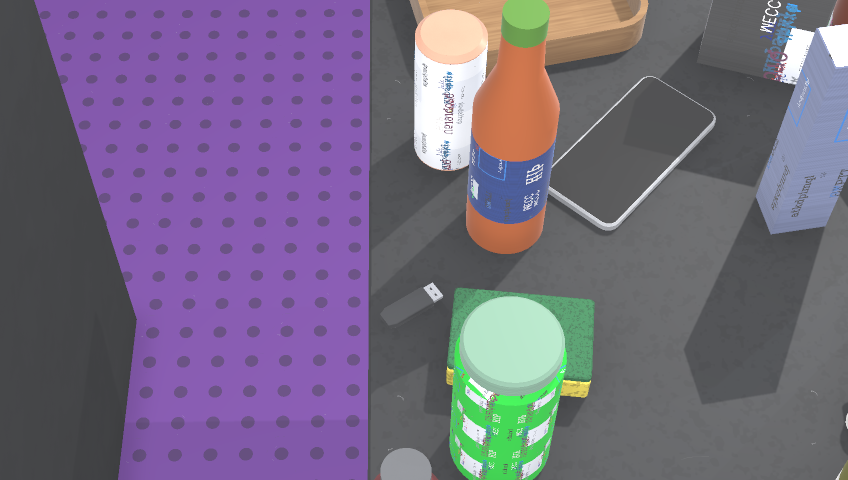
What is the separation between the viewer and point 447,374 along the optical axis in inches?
37.47

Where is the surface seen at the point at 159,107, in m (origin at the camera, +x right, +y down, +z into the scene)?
(-0.418, -0.209, 2.136)

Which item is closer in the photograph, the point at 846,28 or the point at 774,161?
the point at 846,28

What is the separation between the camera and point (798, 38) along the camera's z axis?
42.62 inches

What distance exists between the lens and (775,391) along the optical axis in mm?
964

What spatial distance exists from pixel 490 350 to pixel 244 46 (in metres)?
1.491

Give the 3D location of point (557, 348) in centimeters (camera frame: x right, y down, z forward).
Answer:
(8.0, 6.5, 81.0)

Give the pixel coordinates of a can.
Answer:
(447, 86)

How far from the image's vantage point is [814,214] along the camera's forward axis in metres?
1.027

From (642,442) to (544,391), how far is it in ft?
0.516

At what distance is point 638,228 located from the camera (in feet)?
3.419

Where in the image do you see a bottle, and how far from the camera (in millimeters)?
(513, 136), 912 millimeters

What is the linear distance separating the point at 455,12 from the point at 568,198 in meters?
0.172

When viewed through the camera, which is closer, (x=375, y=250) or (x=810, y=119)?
(x=810, y=119)

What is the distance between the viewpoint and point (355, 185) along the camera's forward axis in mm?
2054

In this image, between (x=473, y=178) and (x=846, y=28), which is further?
(x=473, y=178)

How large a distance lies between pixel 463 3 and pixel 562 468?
440 mm

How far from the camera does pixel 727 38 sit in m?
1.105

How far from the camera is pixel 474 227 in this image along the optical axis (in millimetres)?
1020
